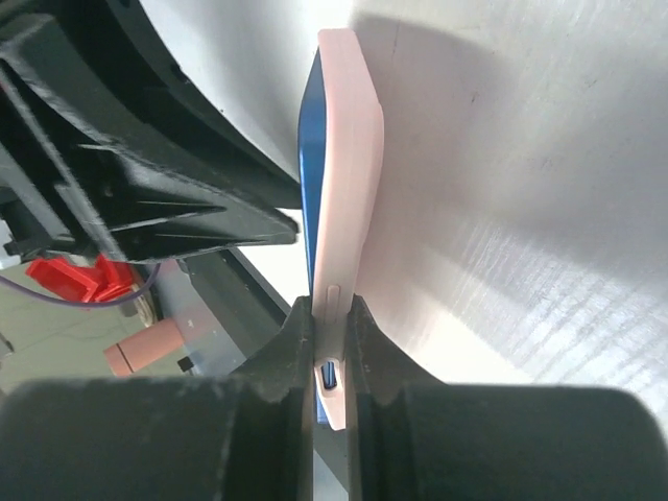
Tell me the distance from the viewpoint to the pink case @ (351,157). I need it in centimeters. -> 9.0 cm.
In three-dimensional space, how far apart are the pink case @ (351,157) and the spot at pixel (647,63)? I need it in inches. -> 2.6 in.
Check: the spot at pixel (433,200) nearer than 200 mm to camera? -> Yes.
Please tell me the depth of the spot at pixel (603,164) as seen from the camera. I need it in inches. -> 4.0 in.
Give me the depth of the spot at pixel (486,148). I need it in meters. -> 0.124 m.
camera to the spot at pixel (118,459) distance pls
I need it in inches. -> 1.2 in.
